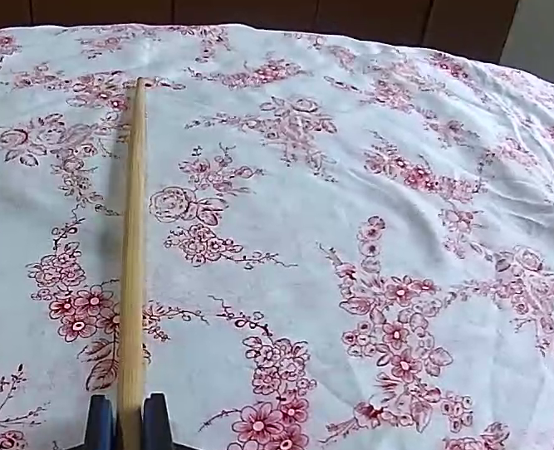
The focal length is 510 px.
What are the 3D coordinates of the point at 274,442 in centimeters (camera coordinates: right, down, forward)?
(0.1, 5.6, 12.6)

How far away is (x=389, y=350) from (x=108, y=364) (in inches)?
3.42

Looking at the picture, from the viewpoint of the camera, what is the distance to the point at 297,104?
26.7cm

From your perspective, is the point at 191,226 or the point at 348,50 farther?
the point at 348,50

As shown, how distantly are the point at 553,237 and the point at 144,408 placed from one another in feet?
0.71

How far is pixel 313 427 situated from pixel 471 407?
55mm

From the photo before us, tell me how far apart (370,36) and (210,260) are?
149.2 centimetres

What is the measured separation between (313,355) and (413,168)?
0.13m

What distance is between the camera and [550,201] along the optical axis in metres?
0.26

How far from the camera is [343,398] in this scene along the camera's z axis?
14.1 centimetres

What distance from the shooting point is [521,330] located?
0.588 feet

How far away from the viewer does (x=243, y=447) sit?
124 mm

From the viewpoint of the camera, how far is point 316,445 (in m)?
0.13

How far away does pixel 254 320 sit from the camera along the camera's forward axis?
155 mm

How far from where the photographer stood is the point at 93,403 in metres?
0.11

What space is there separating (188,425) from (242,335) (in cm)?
3.4

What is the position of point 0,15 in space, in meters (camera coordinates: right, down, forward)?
(-0.673, -0.575, 1.121)

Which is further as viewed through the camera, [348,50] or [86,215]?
[348,50]

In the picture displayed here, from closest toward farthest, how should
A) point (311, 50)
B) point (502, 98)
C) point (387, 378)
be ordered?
point (387, 378) → point (311, 50) → point (502, 98)

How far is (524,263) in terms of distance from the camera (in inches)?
8.33

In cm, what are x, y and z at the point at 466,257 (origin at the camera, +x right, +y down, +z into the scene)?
(8.0, 1.1, 20.4)

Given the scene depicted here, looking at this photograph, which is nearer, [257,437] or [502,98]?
[257,437]

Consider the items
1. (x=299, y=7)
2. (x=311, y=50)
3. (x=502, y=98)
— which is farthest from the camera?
(x=299, y=7)
